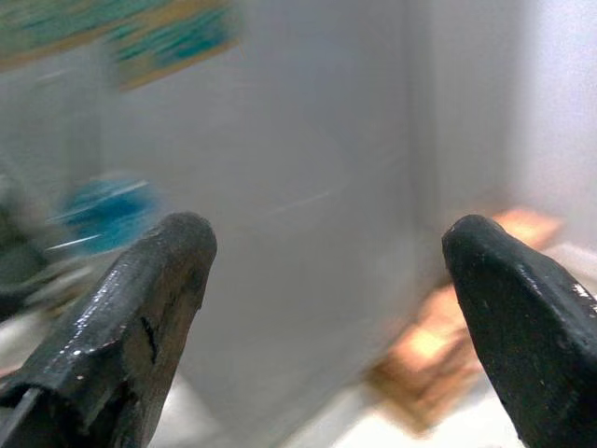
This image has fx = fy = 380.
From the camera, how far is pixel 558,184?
The depth is 80.3 centimeters.

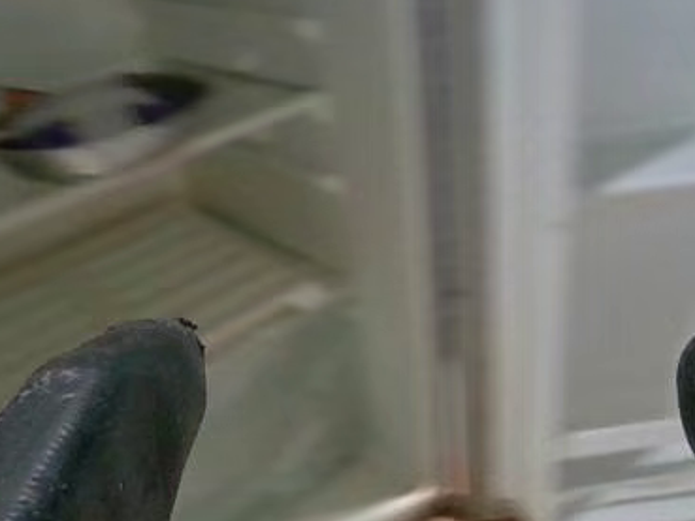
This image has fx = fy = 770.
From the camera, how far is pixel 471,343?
The depth is 60.7 centimeters.

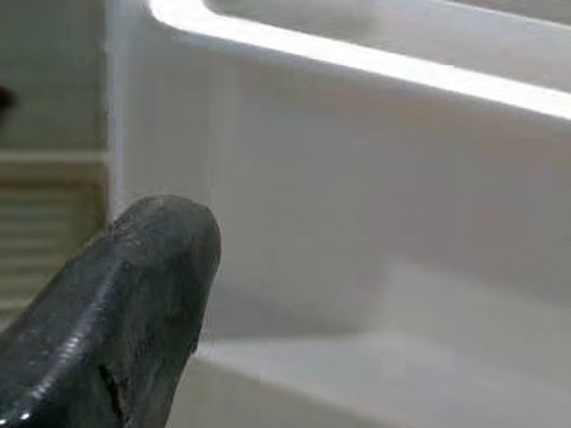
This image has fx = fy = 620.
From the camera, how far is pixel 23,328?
The depth is 6.5 centimeters.

